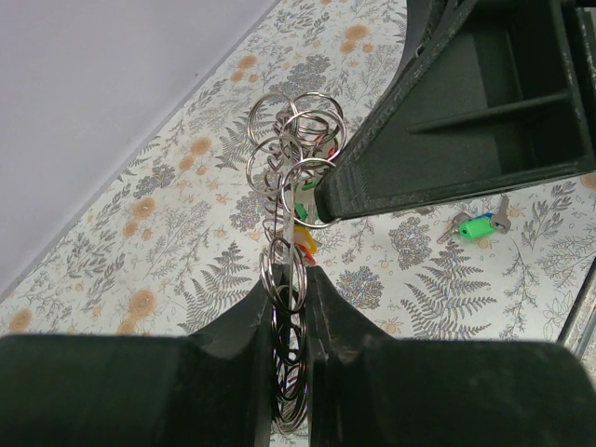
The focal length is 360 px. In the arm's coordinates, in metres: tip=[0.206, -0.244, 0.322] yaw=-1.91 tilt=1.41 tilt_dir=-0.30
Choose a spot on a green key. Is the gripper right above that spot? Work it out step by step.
Green key: at (477, 228)
Spot straight below the gripper: (360, 380)
Error right in the image: about 0.158 m
Error up in the image: about 0.163 m
Image right, in the arm's axes = (cos(yaw), sin(yaw)) = (cos(-1.91), sin(-1.91)) = (-0.333, -0.943)
Image up, in the arm's axes = (-sin(yaw), cos(yaw)) = (0.943, -0.333)
Move = error right * image right + error up * image up = 0.158 * (-0.333, -0.943) + 0.163 * (0.943, -0.333) = (0.101, -0.203) m
New position = tip + move = (0.206, -0.244) + (0.101, -0.203) = (0.307, -0.447) m
Length of the move = sqrt(0.101^2 + (-0.203)^2) = 0.227 m
Lined up (within 0.02 m)? 0.227 >= 0.02, so no
